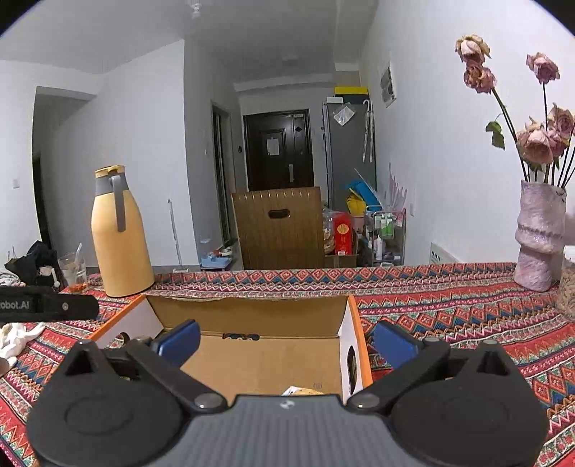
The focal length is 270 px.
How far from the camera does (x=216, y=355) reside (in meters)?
0.349

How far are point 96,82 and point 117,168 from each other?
3.458 meters

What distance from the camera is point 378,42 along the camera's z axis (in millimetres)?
1743

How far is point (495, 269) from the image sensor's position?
1.760 ft

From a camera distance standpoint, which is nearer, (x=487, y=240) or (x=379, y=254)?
(x=487, y=240)

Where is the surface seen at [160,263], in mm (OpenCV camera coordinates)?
(-1521, 54, 2922)

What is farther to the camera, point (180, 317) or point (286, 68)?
point (286, 68)

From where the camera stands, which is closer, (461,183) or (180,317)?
(180,317)

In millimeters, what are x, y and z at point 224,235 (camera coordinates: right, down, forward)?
(-923, -341, 3744)

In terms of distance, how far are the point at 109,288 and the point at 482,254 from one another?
1250 mm

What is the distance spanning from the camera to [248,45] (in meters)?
2.594

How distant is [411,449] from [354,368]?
0.753ft

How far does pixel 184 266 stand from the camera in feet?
9.479

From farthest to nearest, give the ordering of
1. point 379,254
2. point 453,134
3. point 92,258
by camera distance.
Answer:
point 92,258
point 379,254
point 453,134

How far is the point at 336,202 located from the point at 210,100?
2158mm

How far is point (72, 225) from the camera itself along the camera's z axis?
9.420 feet

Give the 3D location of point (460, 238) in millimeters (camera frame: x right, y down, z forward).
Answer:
(793, -95, 1050)

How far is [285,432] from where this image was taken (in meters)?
0.046

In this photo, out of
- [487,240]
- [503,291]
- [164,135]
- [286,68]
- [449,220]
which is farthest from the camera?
[286,68]

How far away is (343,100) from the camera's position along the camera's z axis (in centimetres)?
259.9

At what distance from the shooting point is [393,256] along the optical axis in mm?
2003

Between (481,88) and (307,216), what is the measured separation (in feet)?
2.932

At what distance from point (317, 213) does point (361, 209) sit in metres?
1.527
